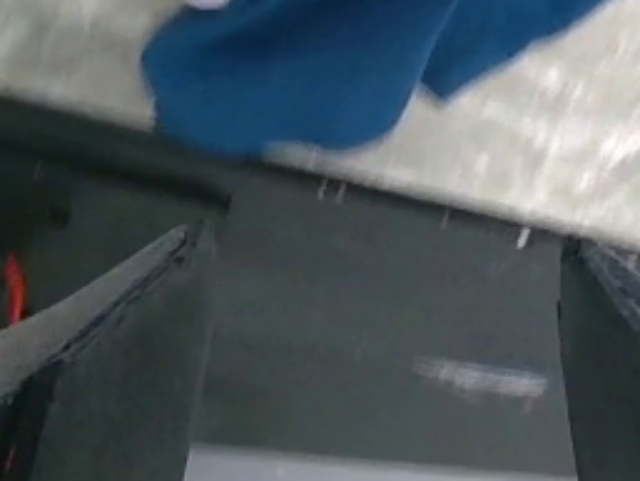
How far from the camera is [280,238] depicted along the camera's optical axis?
33.1cm

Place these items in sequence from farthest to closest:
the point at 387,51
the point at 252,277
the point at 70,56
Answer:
1. the point at 252,277
2. the point at 70,56
3. the point at 387,51

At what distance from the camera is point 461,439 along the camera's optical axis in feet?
1.35

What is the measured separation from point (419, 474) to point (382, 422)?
41mm

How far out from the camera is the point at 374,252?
1.121 feet

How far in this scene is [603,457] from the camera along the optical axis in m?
0.12

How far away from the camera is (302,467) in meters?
0.40

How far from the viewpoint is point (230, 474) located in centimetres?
39.8

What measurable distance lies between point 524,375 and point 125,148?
188 mm

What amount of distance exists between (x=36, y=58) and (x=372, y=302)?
0.14 metres

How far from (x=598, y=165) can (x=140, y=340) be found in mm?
258

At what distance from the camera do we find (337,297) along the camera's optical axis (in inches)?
13.78

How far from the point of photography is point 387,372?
1.238 ft

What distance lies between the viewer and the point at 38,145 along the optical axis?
292 millimetres

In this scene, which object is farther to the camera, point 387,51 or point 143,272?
point 387,51

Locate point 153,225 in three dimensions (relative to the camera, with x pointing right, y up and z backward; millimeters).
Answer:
(-51, 5, -308)

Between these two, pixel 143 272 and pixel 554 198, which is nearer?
pixel 143 272

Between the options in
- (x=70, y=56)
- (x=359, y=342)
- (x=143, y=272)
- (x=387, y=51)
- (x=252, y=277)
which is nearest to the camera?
(x=143, y=272)

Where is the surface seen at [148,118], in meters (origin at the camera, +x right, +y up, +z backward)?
(-0.051, 0.037, -0.295)

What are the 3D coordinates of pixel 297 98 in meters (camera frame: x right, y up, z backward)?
(-0.006, 0.040, -0.277)

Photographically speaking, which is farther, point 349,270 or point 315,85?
point 349,270

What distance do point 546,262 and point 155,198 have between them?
14.8 cm

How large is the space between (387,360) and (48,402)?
0.949 ft
